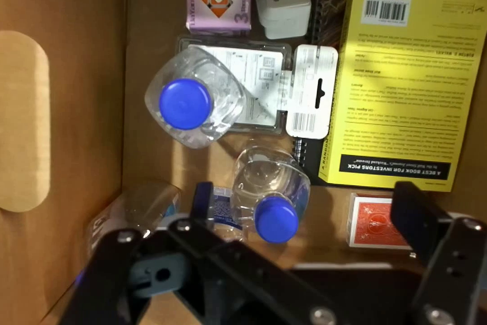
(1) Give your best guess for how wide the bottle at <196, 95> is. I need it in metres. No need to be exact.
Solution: 0.06
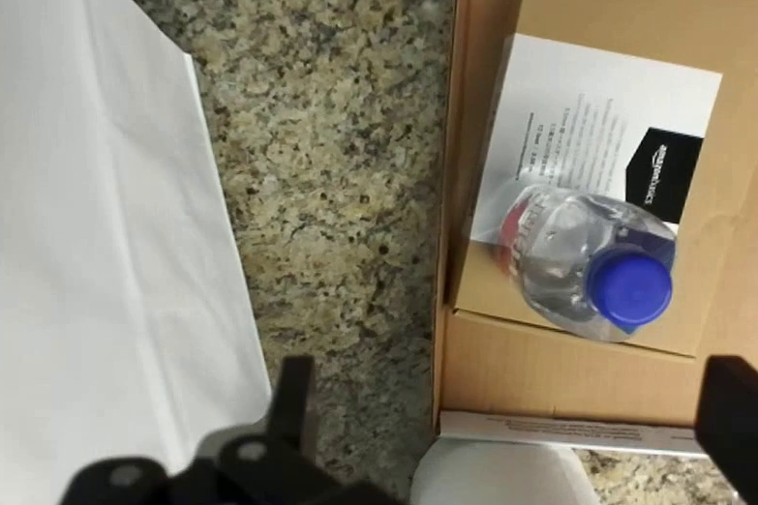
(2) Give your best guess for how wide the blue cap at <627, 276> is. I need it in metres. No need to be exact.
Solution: 0.03
